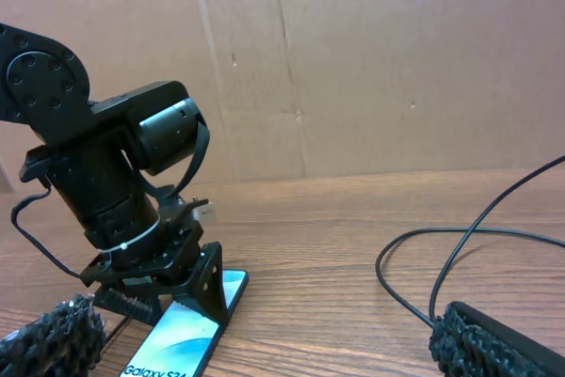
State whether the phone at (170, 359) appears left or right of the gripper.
Left

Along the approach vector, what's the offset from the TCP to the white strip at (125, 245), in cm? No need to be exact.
16 cm

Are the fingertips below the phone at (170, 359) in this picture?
No

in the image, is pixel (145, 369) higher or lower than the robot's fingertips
Lower

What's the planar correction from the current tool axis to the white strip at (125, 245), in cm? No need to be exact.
12 cm left, then 8 cm down

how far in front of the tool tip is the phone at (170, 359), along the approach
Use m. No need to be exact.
0.15 m

